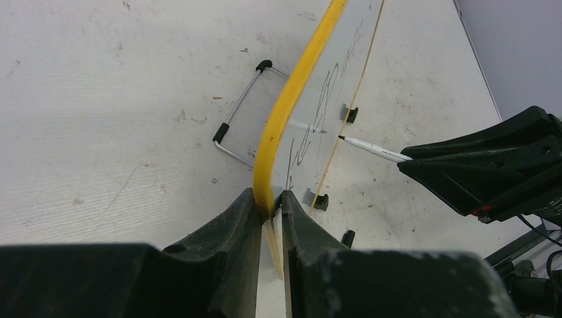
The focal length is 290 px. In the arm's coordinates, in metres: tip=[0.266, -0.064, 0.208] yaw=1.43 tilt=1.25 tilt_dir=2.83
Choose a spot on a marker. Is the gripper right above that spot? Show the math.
Marker: pixel (375, 149)
Going straight down, the gripper lands at: (193, 227)
Error right in the image ≈ 0.151 m
Error up in the image ≈ 0.077 m
Image right, in the arm's axes = (cos(yaw), sin(yaw)) = (cos(1.43), sin(1.43)) = (0.140, 0.990)
Image up, in the arm's axes = (-sin(yaw), cos(yaw)) = (-0.990, 0.140)
Move = error right × image right + error up × image up = 0.151 × (0.140, 0.990) + 0.077 × (-0.990, 0.140) = (-0.055, 0.160) m
New position = tip + move = (0.266, -0.064) + (-0.055, 0.160) = (0.211, 0.096) m
Length of the move = √((-0.055)² + 0.160²) = 0.169 m
Lined up (within 0.02 m)? 0.169 ≥ 0.02, so no
